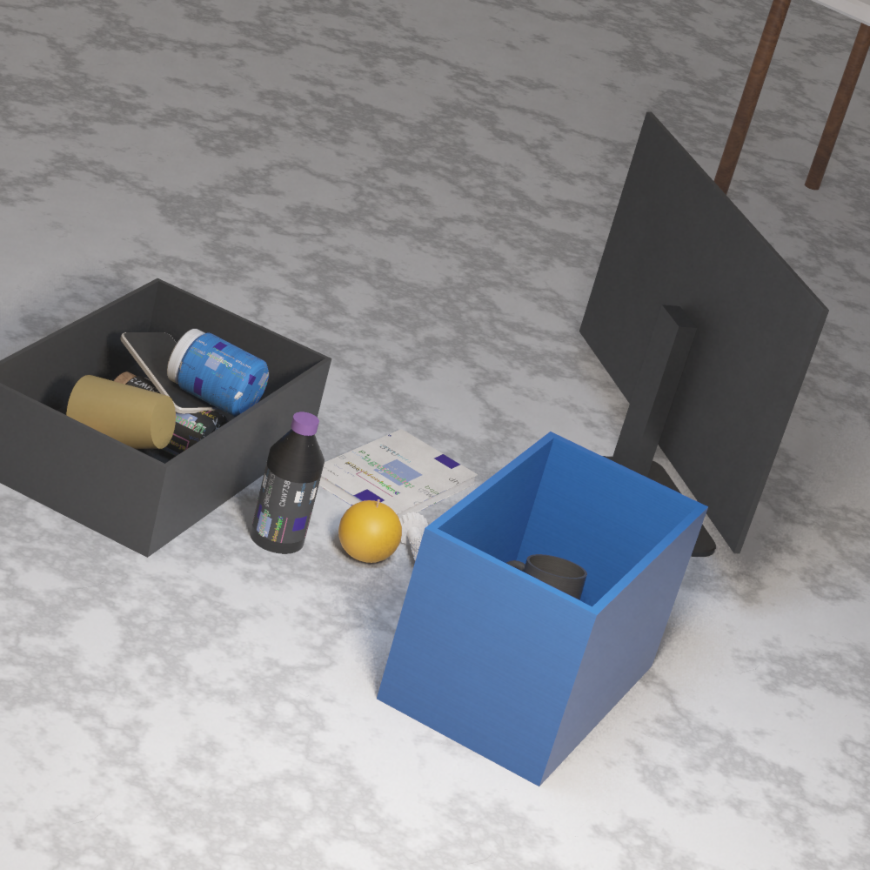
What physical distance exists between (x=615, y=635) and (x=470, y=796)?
0.226 meters

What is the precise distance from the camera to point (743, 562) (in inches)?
109.61

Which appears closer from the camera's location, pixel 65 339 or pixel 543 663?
pixel 543 663

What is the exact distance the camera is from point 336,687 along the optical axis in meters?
2.346

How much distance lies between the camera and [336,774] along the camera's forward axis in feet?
7.280

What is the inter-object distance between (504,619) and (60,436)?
57.3 cm

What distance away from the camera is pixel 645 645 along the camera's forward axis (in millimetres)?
2444

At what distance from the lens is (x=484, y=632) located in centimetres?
224.9

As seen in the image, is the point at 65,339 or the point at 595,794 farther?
the point at 65,339

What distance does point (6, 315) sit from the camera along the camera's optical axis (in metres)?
2.878

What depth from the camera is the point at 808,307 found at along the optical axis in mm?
2444

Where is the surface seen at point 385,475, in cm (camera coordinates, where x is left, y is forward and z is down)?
(6.1, 272.7, 5.0)

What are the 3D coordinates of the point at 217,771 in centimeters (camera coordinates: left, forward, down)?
(21.4, 217.9, 33.2)

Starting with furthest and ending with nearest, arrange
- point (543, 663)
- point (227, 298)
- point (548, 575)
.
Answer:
1. point (227, 298)
2. point (548, 575)
3. point (543, 663)

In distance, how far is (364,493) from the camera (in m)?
2.677

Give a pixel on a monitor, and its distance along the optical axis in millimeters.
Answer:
(699, 335), 2676 millimeters

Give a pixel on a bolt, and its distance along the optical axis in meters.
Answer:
[412,531], 2.607 meters

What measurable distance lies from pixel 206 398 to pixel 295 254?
2.218ft

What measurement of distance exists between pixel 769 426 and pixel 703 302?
0.227 m
